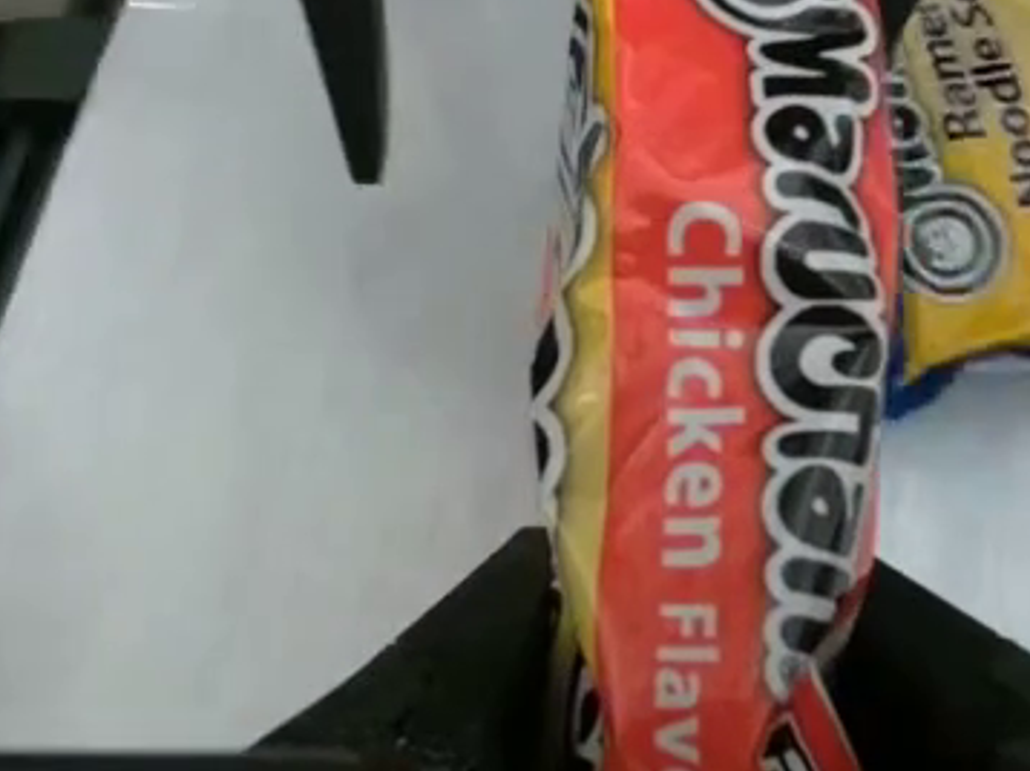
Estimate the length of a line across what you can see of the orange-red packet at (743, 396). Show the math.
Physical size ≈ 2.8 cm
Edges: (536, 395), (881, 398)
Size in the image = sqrt((881 - 536)^2 + (398 - 395)^2) = 345 px
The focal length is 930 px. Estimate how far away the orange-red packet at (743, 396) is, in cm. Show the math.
Depth = focal length * physical size / size in the image = 930 * 2.8 / 345 = 7.5 cm
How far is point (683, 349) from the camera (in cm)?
7.2
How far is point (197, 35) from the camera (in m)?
0.243
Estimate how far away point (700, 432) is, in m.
0.071
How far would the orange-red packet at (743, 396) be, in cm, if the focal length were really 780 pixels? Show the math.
Depth = focal length * physical size / size in the image = 780 * 2.8 / 345 = 6.3 cm
